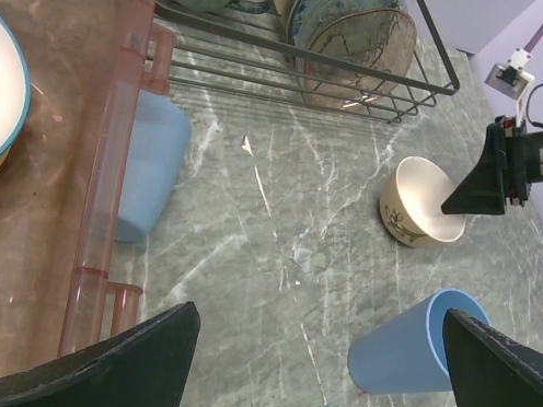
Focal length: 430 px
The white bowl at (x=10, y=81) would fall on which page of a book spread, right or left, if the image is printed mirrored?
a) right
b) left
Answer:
a)
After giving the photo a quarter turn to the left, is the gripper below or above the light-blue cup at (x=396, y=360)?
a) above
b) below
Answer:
b)
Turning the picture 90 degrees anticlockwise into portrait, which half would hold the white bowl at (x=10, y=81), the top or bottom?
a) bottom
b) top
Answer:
a)
